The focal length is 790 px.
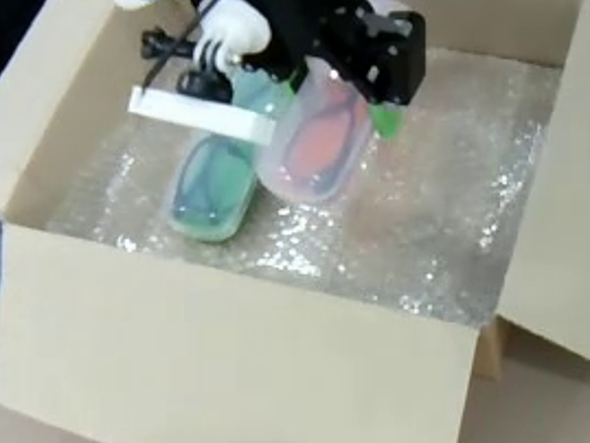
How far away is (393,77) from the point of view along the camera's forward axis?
44.9cm

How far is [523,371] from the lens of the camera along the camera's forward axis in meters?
0.489

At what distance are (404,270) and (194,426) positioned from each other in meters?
0.177

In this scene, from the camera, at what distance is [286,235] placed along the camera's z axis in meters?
0.582

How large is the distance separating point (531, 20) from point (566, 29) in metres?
0.026

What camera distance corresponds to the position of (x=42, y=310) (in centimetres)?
53.6

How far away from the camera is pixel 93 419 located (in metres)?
0.513

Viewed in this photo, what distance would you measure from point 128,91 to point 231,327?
0.931ft

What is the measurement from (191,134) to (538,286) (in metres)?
0.343

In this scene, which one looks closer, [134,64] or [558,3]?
[558,3]

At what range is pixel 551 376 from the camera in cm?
48.2

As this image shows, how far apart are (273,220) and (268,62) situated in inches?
7.47

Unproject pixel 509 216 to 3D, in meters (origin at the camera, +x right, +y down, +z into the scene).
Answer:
(0.147, -0.006, 0.531)

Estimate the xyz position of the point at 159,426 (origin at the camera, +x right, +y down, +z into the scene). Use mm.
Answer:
(-90, 127, 489)

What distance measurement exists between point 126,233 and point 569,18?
37.1 cm

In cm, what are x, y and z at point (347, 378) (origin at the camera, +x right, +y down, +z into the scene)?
(2.8, 8.7, 43.5)

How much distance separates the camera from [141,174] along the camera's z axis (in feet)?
2.134

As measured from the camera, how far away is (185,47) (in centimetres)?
39.7

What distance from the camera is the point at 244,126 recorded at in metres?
0.390

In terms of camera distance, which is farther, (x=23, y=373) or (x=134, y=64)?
(x=134, y=64)
